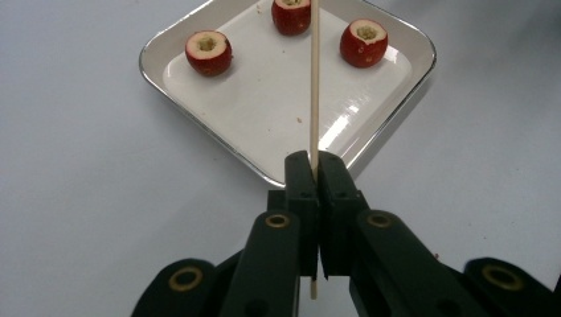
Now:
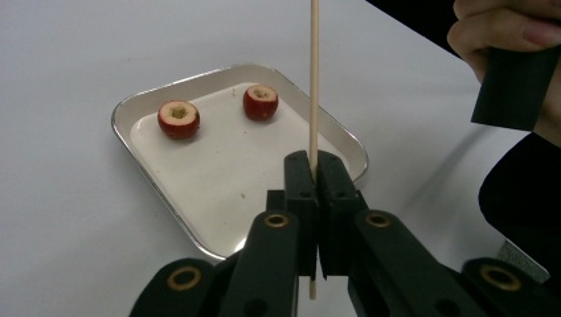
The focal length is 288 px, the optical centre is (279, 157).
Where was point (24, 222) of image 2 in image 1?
[95, 188]
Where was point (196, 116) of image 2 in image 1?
[226, 44]
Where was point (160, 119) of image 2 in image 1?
[190, 56]
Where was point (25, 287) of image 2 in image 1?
[118, 245]
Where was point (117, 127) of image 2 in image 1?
[148, 75]
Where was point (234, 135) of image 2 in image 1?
[273, 57]
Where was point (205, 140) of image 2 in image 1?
[243, 69]
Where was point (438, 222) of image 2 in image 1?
[530, 106]
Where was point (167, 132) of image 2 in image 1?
[201, 69]
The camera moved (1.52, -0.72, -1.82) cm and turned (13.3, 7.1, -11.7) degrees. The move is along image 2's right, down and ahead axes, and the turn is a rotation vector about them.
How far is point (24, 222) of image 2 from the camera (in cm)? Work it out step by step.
In image 1: (95, 188)
Lens distortion: small
Without the rotation = (95, 188) rotated by (-13.3, -7.1, 11.7) degrees = (21, 216)
Disparity in y = 216 - 222 = -6 px, too small to triangulate
Estimated depth: about 15.6 cm
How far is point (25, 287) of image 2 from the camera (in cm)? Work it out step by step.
In image 1: (118, 245)
Lens distortion: small
Without the rotation = (118, 245) rotated by (-13.3, -7.1, 11.7) degrees = (23, 290)
Disparity in y = 290 - 287 = 3 px, too small to triangulate
Estimated depth: about 13.8 cm
